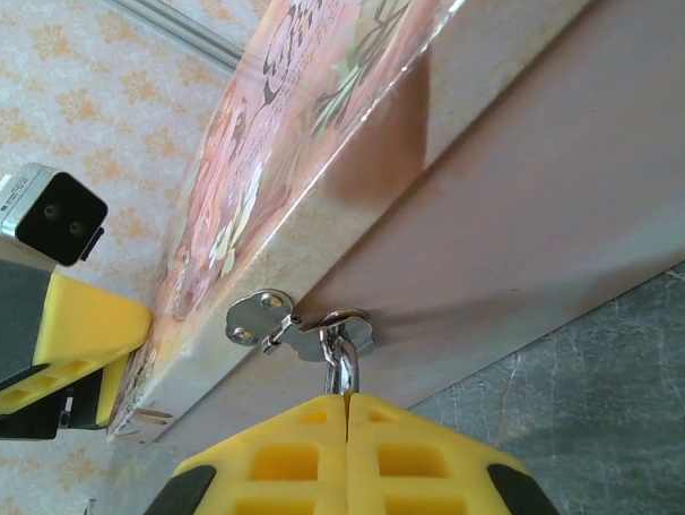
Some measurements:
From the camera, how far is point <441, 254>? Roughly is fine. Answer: It's roughly 9 centimeters from the lens.
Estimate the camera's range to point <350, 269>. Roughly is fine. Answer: Around 9 centimeters.
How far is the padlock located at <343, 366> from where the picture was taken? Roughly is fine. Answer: About 10 centimeters.
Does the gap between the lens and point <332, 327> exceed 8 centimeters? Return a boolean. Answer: True
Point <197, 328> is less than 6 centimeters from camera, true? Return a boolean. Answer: False
